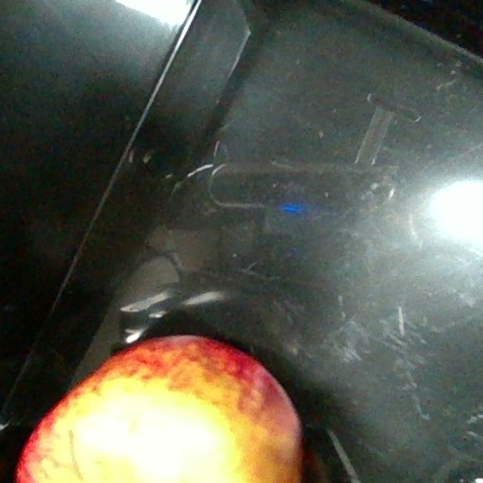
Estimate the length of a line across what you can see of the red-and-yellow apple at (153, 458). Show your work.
Physical size ~ 6.9 cm
Edges: (20, 458), (302, 458)
Apparent size = 302 - 20 = 282 px
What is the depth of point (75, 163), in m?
0.135
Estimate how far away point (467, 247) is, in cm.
14.6
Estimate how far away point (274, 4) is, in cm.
14.7
